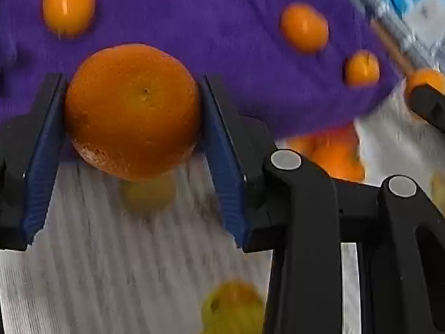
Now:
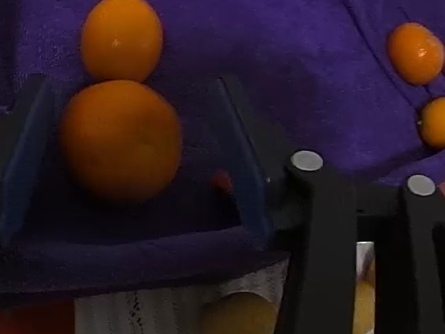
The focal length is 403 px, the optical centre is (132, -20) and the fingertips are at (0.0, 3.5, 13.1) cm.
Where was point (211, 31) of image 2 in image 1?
[133, 5]
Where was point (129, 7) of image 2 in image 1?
out of view
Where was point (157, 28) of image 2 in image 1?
out of view
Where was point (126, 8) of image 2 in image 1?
out of view
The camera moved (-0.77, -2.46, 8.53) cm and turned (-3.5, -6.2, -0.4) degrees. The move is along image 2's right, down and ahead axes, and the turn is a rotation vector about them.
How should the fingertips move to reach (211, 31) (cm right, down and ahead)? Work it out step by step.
In image 1: (133, 5)
Lens distortion: small
Corrected for the turn = (133, 5) rotated by (3.5, 6.2, 0.4) degrees = (177, -19)
Disparity in y = -19 - 31 = -50 px
Pixels from centre = -19 - (-20) = 1 px
Depth = (focal length * move down - pixels from centre * move ahead) / disparity = (403 * (-2.46) - 1 * 8.53) / (-50) = (-991.38 - 8.53) / (-50) = -999.91 / (-50) = 20.0 cm
Right of the camera = (x - centre x) * depth / focal length = (211 - 132) * 20.0 / 403 = 3.9 cm
Down from the camera = (y - centre y) * depth / focal length = (31 - (-20)) * 20.0 / 403 = 2.5 cm
From the fingertips = (right, down, depth) - fingertips = (3.9, 2.5, 20.0) - (0.0, 3.5, 13.1) = (3.9, -1.0, 6.9) cm
Would closing now pinch that exact spot? no
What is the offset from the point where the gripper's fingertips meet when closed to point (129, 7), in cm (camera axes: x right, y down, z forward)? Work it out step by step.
In image 1: out of view, so can't triangulate
Depth: about 15.2 cm
Right of the camera = (x - centre x) * depth / focal length = (129 - 132) * 15.2 / 403 = -0.1 cm
Down from the camera = (y - centre y) * depth / focal length = (7 - (-20)) * 15.2 / 403 = 1.0 cm
From the fingertips = (right, down, depth) - fingertips = (-0.1, 1.0, 15.2) - (0.0, 3.5, 13.1) = (-0.1, -2.5, 2.1) cm
Would closing now pinch that exact spot? no
